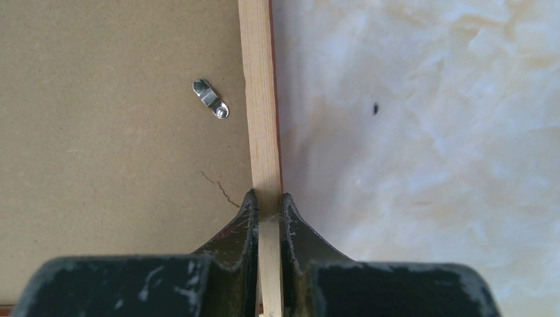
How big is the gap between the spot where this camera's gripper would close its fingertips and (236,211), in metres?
0.03

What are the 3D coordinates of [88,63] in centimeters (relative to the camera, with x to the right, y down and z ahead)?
(-10.3, -5.2, 15.2)

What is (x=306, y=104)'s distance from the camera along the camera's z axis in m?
0.15

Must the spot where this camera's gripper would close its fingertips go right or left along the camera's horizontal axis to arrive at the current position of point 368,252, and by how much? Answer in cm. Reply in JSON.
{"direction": "right", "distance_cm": 5.5}

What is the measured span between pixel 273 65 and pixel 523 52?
12.6 cm

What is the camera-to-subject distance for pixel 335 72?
15.0 cm

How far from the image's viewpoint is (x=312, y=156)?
15.8 cm

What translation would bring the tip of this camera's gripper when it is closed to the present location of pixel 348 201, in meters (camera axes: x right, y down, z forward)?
(0.043, 0.003, 0.013)

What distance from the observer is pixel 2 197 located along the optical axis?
0.17 metres

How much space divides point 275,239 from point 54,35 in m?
0.16

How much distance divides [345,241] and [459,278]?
0.14 metres

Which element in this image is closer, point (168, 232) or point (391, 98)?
point (391, 98)

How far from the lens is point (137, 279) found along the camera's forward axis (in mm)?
31

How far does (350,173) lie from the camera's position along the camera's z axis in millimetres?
159

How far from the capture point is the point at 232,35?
14.9 centimetres

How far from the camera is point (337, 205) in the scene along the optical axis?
0.16 metres

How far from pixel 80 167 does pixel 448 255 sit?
0.723 feet

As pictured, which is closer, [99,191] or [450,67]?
[450,67]

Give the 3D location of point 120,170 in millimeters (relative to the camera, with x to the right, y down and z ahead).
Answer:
(-93, 6, 166)

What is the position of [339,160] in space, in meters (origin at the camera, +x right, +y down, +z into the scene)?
(0.032, 0.000, 0.158)

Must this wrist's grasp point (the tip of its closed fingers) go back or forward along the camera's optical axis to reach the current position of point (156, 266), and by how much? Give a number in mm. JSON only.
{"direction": "back", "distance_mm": 117}

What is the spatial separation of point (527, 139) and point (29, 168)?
0.915 ft

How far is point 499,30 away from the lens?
0.463 ft
